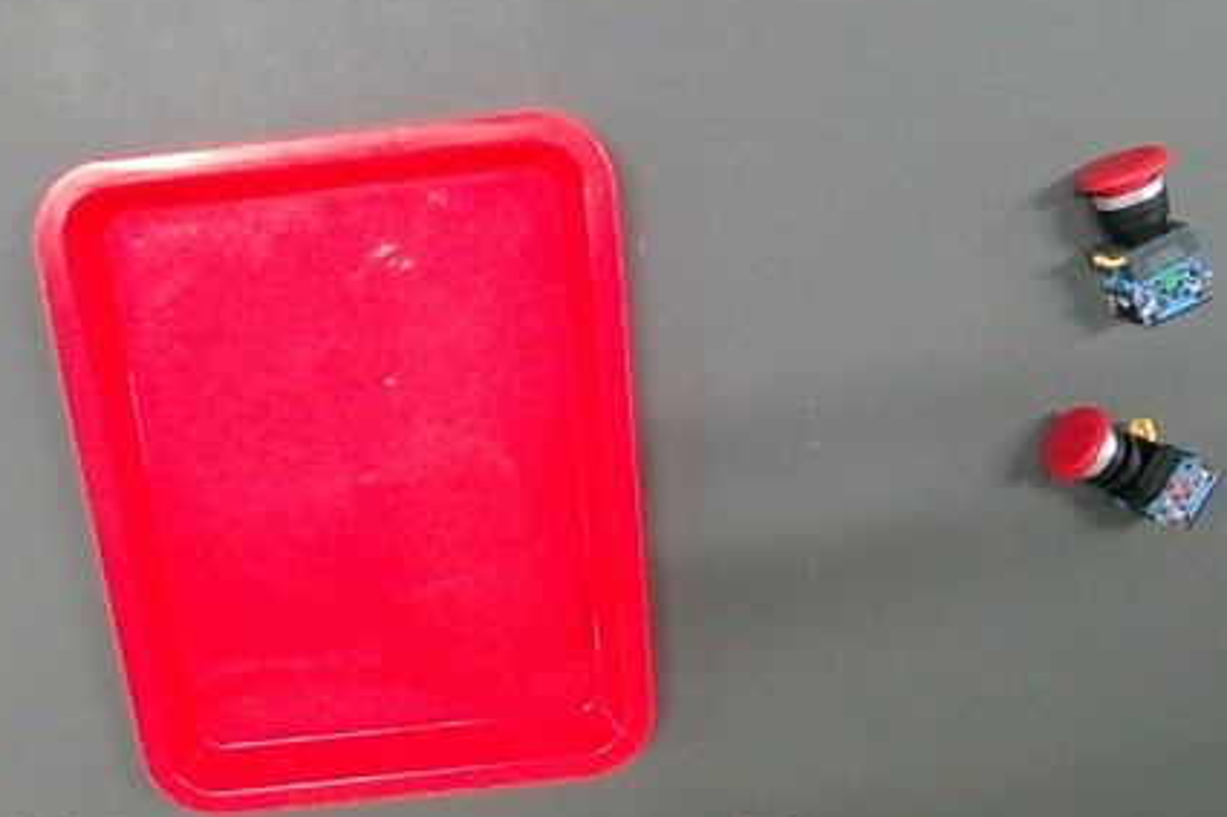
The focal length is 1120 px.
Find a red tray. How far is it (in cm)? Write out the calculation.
Position in the image: (342, 347)
Endpoints: (316, 136), (391, 796)
Size in the image = sqrt((391 - 316)**2 + (796 - 136)**2) = 664 px
Actual size ~ 33.1 cm
Depth = focal length * actual size / size in the image = 1120 * 33.1 / 664 = 55.8 cm
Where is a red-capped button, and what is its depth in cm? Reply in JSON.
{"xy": [1118, 174], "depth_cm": 50.8}
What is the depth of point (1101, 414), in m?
0.54
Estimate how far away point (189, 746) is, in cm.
58.9
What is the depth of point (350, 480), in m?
0.56
